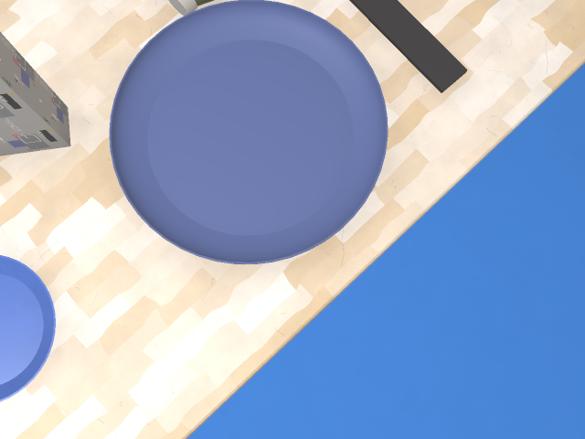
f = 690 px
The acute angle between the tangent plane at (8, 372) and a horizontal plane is 0 deg.
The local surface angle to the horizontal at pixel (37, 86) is 90 deg.
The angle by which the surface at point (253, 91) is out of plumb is 90 deg.
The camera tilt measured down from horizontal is 77 deg.
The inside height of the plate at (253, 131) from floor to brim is 24 mm.
